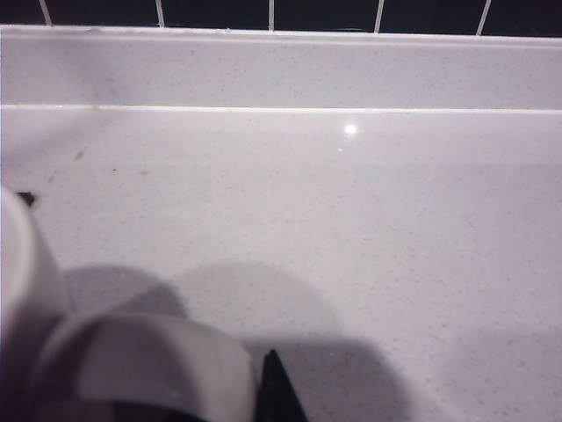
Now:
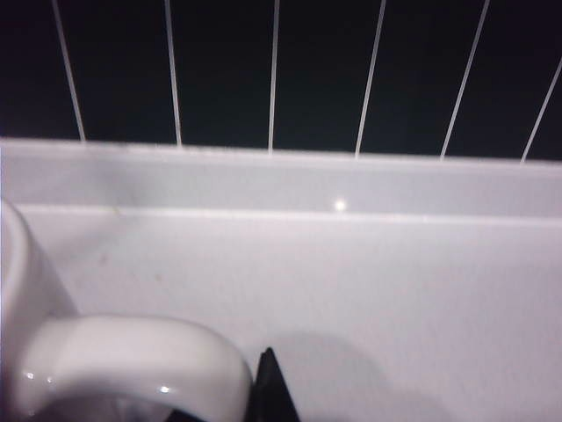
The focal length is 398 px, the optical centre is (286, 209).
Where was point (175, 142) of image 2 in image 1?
[156, 22]
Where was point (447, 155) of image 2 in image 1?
[484, 33]
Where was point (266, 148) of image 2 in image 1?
[266, 25]
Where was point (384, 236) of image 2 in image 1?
[407, 130]
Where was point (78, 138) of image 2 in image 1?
[42, 18]
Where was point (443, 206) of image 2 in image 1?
[478, 94]
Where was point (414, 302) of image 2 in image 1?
[444, 195]
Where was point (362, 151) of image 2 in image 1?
[382, 30]
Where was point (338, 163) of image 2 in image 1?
[353, 40]
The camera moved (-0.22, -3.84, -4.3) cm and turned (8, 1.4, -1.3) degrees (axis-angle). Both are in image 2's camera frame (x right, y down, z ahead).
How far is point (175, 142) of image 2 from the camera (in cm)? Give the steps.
Match in image 1: (156, 22)
Lens distortion: small
With the camera's turn undone = (156, 22) rotated by (-8, -1.4, 1.3) degrees = (156, 82)
Parallax in y = 82 - 142 = -60 px
Pixels from centre = 82 - 209 = -127 px
Depth = (focal length * move down - pixels from centre * move ahead) / parallax = (398 * (-3.84) - (-127) * (-4.3)) / (-60) = (-1528.32 - 546.1) / (-60) = -2074.42 / (-60) = 34.6 cm
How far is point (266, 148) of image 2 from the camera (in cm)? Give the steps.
Match in image 1: (266, 25)
Lens distortion: small
With the camera's turn undone = (266, 25) rotated by (-8, -1.4, 1.3) degrees = (261, 88)
Parallax in y = 88 - 148 = -60 px
Pixels from centre = 88 - 209 = -121 px
Depth = (focal length * move down - pixels from centre * move ahead) / parallax = (398 * (-3.84) - (-121) * (-4.3)) / (-60) = (-1528.32 - 520.3) / (-60) = -2048.62 / (-60) = 34.1 cm
